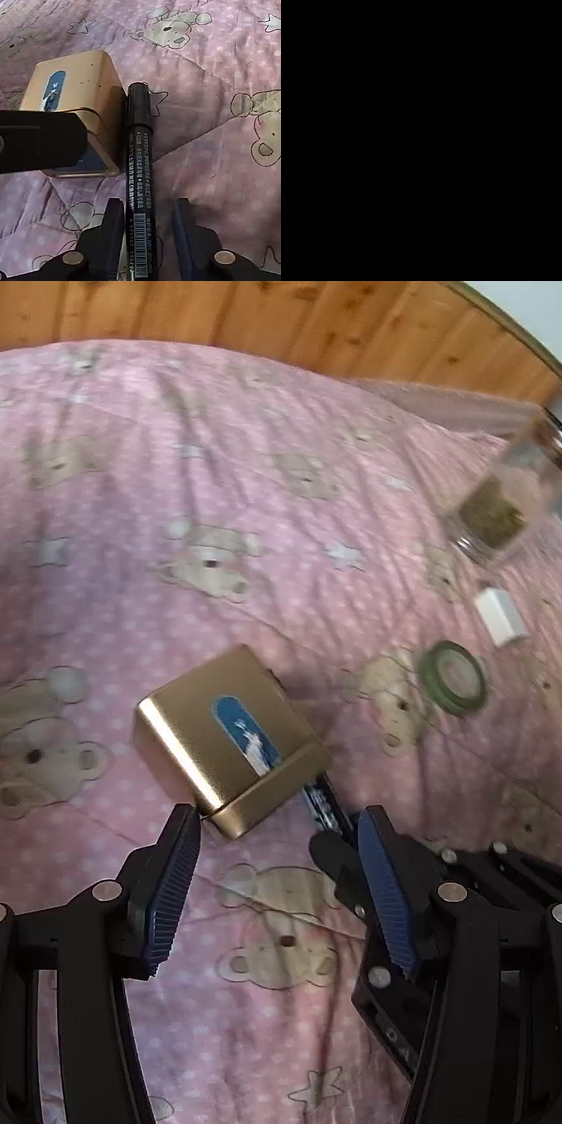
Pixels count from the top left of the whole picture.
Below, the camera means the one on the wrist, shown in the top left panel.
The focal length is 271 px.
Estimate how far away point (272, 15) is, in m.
0.196
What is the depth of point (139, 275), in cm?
10.2
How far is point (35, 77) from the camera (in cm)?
13.6
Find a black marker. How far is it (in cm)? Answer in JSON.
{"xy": [141, 203], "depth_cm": 12.0}
